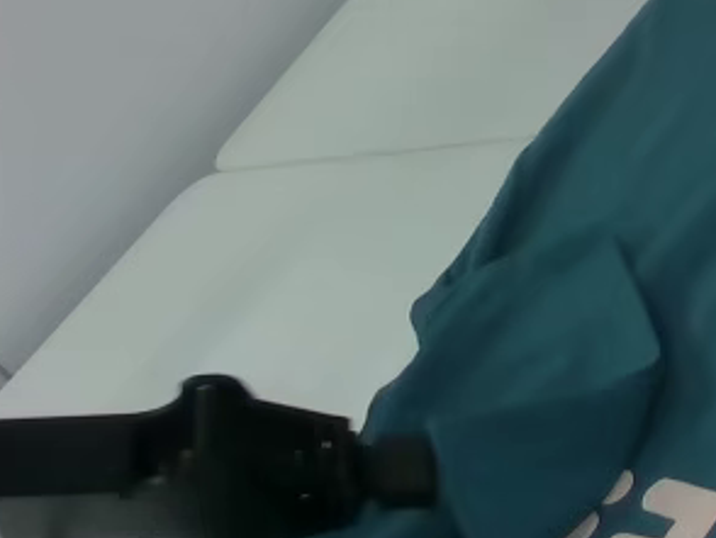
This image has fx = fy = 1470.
Q: How far is pixel x=198, y=269 from where the picture was taken in metres? A rough figure will do. Digits only.
A: 0.82
Q: Compare the depth of pixel x=690, y=47 and pixel x=76, y=79; which is closer to the camera?
A: pixel x=690, y=47
Q: Depth order question: does pixel x=480, y=105 come after pixel x=588, y=295 going away from the camera?
A: Yes
Q: what is distance of pixel x=709, y=96 to the camera
Give it in metres. A rough figure will do. Digits only.
A: 0.59
Q: Pixel x=580, y=147 — depth in metres? A rough figure will do. Digits only.
A: 0.63
